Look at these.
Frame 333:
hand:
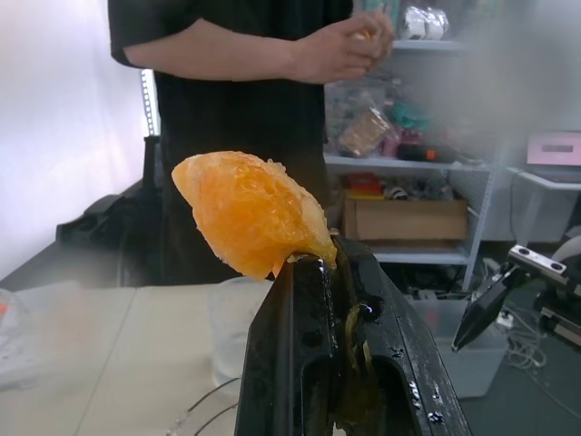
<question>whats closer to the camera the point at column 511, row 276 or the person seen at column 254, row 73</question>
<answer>I'd say the point at column 511, row 276.</answer>
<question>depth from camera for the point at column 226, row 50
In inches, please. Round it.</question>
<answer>Looks like 20in.</answer>
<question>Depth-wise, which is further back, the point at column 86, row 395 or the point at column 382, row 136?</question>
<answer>The point at column 382, row 136, it's more distant.</answer>
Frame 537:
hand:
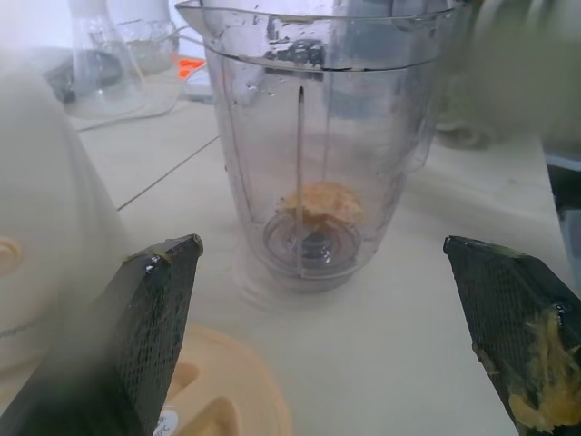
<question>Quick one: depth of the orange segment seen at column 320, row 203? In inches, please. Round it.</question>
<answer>Somewhere near 8in.</answer>
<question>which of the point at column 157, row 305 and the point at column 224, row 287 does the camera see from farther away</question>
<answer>The point at column 224, row 287 is further away.</answer>
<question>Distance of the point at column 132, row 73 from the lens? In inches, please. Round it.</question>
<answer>21in, roughly.</answer>
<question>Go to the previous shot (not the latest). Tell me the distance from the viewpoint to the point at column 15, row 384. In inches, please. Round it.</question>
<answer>Depth: 16in.</answer>
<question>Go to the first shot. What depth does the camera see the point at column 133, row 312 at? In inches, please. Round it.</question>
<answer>About 21in from the camera.</answer>
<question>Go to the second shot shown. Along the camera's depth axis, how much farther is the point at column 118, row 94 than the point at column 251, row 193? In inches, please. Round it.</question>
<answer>12in more distance.</answer>
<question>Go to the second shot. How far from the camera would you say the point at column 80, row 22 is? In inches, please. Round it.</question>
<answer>That's 19in.</answer>
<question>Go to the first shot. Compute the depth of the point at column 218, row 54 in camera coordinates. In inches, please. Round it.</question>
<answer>Its depth is about 20in.</answer>
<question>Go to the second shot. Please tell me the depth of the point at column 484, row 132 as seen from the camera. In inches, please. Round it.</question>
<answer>The depth is 17in.</answer>
